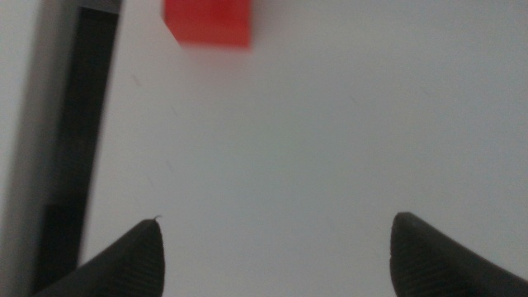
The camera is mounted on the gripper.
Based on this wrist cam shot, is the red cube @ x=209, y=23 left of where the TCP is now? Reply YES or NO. YES
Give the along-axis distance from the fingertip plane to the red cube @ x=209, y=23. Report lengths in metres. approximately 0.140 m
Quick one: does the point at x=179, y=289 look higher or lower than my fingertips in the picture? lower
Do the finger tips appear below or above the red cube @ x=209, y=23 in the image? below
